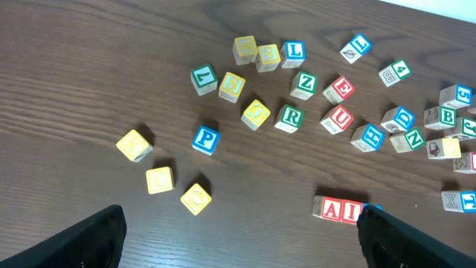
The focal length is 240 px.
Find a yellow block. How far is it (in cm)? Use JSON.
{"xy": [195, 199], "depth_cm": 31.1}
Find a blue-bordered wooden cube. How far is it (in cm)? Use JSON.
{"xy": [207, 137], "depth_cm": 32.8}
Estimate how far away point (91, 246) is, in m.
0.07
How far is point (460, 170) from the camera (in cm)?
39.6
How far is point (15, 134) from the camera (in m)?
0.32
